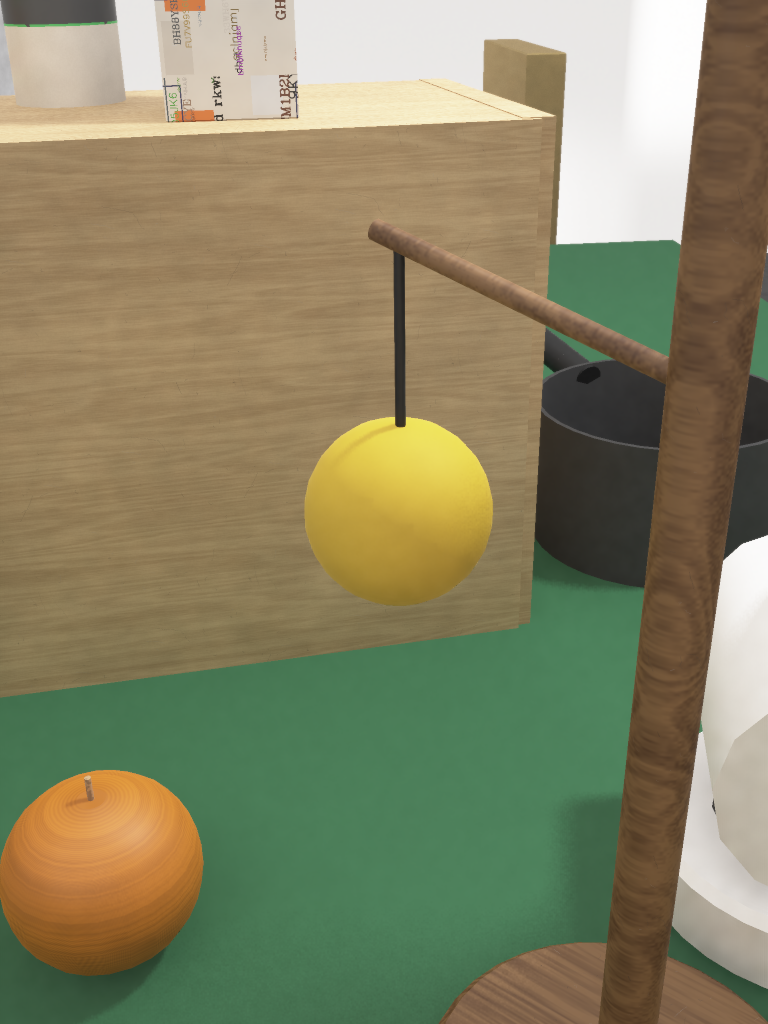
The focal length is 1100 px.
- Distance of pixel column 170, row 781 relative to the ball seen at column 398, row 511, in m? Leave out the unit.
= 0.28
- Which is closer to where the photo was taken from, pixel column 1, row 1007 or the ball seen at column 398, row 511?
= ball seen at column 398, row 511
- Compute the depth of pixel column 150, row 482 in camera coordinates. [m] Leave out the unit.
= 0.56
- I want to know how far pixel column 148, row 764 is from the camera. [m] Leave out the unit.
= 0.54
- What's the camera's distance to pixel column 170, row 781, in m? Leave out the unit.
= 0.53
